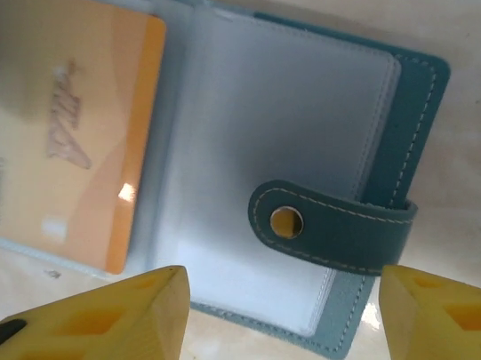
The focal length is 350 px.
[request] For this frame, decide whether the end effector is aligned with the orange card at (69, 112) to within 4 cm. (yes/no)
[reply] No.
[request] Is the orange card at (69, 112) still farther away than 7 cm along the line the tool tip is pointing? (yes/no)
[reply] No.
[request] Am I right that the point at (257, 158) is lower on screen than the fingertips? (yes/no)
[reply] No.
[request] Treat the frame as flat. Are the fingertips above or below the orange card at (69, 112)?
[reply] Below.
